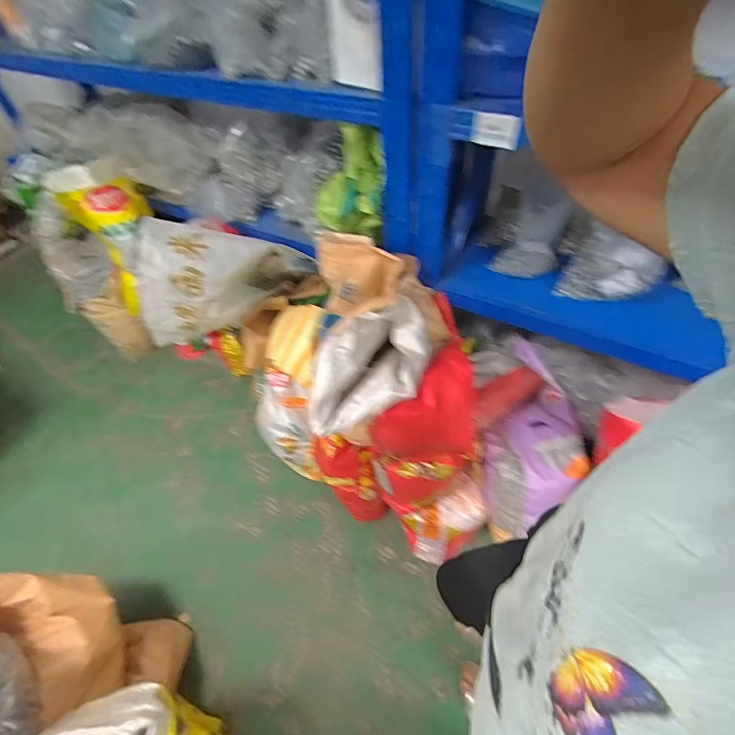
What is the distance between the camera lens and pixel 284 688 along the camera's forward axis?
1.068 m

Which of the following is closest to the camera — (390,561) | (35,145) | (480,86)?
(480,86)

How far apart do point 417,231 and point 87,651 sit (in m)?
1.317

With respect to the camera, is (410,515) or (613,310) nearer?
(613,310)

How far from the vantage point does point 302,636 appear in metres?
1.125

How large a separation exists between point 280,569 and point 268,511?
187mm

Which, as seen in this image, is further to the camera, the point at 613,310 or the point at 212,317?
the point at 212,317

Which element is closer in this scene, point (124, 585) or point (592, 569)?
point (592, 569)

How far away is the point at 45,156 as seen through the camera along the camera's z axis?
212.0 cm

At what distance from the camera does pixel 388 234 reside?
1173 millimetres

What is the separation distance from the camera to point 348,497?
4.188ft

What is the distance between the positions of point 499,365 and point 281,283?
2.533 ft

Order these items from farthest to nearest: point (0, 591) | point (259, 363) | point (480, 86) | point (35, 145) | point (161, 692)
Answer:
point (35, 145) > point (259, 363) > point (0, 591) > point (480, 86) > point (161, 692)

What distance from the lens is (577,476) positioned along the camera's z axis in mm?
1034

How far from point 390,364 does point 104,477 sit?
135.6 cm

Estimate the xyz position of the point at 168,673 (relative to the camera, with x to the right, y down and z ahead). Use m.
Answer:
(-0.516, 0.795, 1.038)

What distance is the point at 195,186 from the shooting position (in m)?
1.582

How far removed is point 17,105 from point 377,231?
215.9cm

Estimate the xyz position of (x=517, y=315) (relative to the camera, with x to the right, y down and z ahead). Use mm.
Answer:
(417, -145, 1108)

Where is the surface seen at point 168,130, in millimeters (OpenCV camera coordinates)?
(-727, -866, 1459)

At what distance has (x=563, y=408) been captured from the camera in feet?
4.013

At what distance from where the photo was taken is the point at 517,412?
3.833ft

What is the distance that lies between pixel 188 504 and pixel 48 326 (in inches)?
55.10
